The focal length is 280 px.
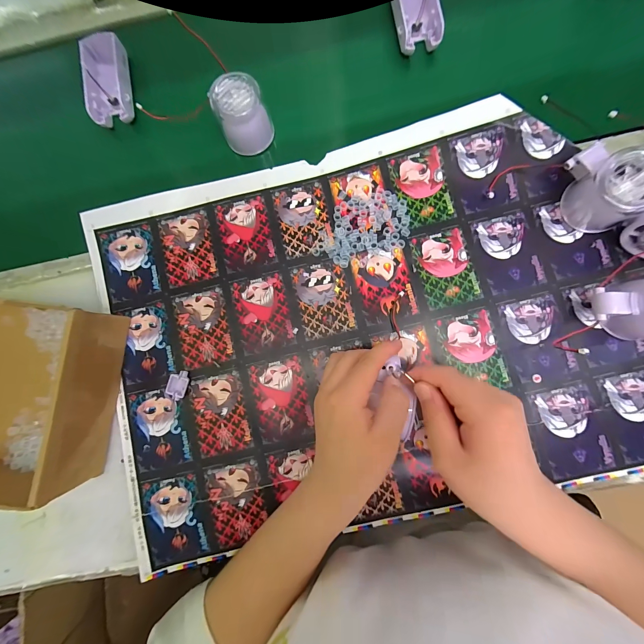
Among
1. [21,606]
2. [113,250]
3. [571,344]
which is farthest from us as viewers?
[21,606]

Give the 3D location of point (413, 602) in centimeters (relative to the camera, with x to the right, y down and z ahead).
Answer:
(6.1, 18.9, 19.0)

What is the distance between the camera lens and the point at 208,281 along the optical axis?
12.24 inches

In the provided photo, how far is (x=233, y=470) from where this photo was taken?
29.0 cm

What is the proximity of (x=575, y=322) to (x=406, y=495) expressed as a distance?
24.3cm

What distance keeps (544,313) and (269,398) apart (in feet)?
0.970

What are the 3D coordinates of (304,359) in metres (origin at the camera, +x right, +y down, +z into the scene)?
(-0.019, 0.039, 0.299)

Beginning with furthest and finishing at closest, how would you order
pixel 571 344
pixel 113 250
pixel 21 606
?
pixel 21 606 > pixel 113 250 > pixel 571 344

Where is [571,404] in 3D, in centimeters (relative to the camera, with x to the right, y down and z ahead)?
(24.0, 8.0, 27.3)

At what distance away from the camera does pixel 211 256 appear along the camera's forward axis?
0.315m

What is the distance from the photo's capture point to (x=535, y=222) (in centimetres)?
29.9

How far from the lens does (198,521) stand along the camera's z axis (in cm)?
28.7

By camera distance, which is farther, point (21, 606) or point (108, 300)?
point (21, 606)

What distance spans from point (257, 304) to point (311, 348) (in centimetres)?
7.6

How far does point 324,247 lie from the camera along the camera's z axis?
310 millimetres

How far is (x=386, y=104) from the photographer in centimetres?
38.4

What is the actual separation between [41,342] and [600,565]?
1.763 feet

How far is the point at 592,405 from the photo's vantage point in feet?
0.890

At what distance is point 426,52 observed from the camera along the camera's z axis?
1.133ft

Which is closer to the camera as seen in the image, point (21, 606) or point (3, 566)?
point (3, 566)

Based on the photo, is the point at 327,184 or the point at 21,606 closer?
the point at 327,184

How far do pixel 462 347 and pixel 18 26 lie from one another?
28.23 inches

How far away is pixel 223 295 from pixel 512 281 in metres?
0.306
